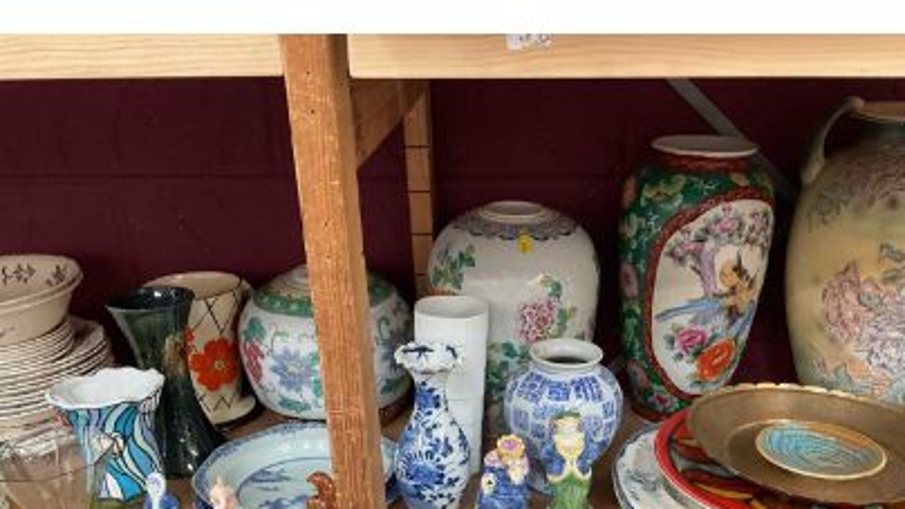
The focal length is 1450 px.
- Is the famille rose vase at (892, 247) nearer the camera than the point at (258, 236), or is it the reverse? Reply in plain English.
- The famille rose vase at (892, 247), by the look of it.
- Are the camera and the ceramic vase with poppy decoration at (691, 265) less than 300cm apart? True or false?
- true
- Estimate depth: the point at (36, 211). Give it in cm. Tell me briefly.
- Looks like 213cm.
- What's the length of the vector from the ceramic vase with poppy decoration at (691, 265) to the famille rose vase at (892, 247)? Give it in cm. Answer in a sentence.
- It comes to 26cm.
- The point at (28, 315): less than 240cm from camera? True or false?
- true
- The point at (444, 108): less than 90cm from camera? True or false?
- false
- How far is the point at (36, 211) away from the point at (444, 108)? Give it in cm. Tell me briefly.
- Approximately 62cm.
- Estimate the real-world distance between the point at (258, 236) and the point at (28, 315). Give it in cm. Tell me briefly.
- Roughly 39cm.
